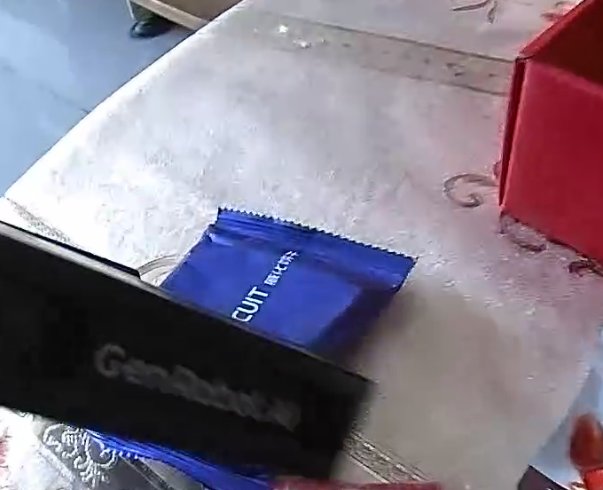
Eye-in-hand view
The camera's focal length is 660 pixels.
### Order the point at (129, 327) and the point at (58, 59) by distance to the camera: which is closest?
That's the point at (129, 327).

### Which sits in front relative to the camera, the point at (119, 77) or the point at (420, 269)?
The point at (420, 269) is the nearer one.

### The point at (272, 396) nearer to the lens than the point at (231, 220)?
Yes

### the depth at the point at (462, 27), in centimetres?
Roughly 33.3 centimeters from the viewpoint.

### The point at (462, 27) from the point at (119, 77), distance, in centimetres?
About 61.8 centimeters apart.

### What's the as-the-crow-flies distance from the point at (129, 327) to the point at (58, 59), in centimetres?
98.0 centimeters

